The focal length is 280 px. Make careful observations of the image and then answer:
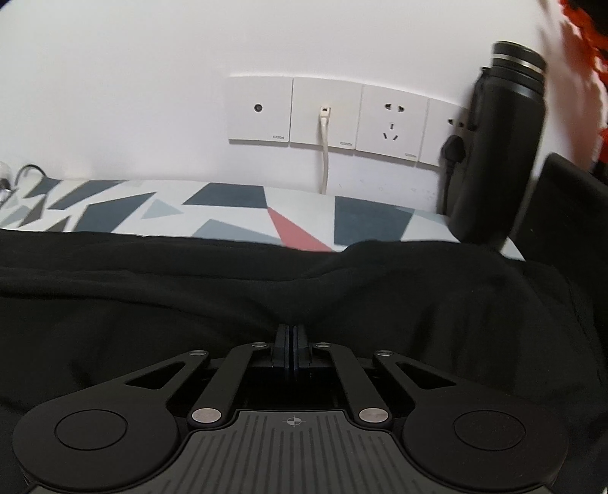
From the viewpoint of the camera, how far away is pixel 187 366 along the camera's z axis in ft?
0.256

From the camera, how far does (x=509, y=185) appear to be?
23.3cm

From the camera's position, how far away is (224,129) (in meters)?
0.356

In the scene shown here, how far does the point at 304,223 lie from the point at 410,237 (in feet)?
0.390

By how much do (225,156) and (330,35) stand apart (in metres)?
0.223

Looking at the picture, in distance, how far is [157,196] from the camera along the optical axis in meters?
0.354

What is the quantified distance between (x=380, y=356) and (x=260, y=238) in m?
0.206

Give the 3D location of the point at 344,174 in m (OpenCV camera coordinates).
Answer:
(0.073, -0.119, 0.365)

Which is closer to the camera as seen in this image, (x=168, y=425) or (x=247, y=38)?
(x=168, y=425)

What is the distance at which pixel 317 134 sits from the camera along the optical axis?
33.9cm

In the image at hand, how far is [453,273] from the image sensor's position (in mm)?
163

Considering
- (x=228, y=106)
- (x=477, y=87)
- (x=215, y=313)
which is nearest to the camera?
(x=215, y=313)

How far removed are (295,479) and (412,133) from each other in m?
0.374

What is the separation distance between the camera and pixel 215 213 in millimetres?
318

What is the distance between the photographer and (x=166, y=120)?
14.03 inches

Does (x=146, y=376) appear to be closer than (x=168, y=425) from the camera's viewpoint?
No

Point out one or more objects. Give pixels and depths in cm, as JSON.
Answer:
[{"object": "black flask", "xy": [498, 152], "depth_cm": 22.4}, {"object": "patterned mat", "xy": [228, 213], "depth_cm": 31.7}]

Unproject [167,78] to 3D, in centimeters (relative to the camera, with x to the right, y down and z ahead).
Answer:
(-17.8, -26.6, 31.6)
